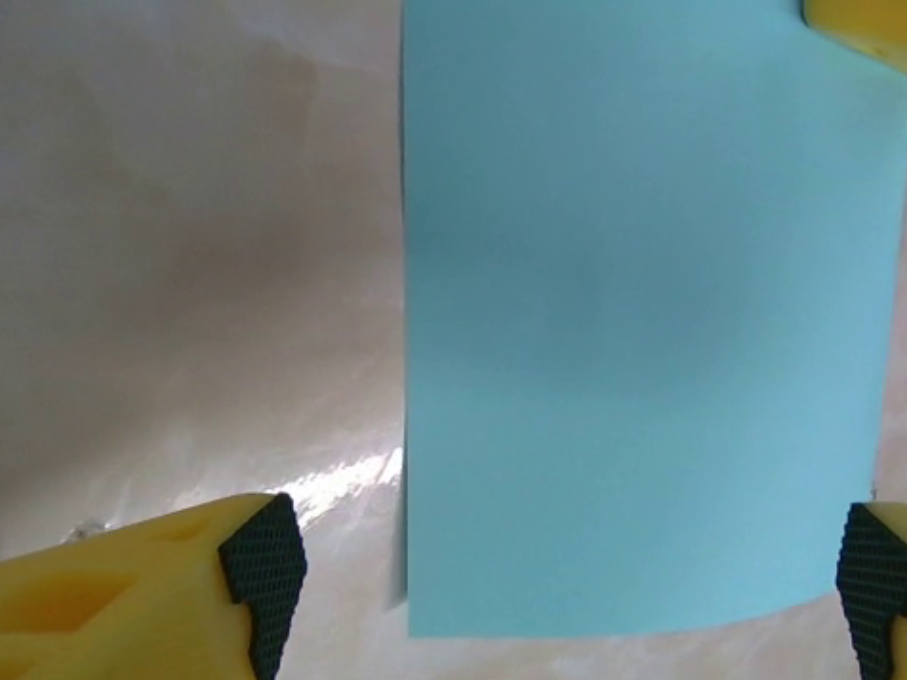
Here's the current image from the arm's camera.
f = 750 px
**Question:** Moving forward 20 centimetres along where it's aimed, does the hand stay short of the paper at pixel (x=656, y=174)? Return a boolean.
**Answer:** false

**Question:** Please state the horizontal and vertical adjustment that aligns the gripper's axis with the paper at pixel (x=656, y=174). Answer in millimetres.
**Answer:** right 17 millimetres / up 22 millimetres

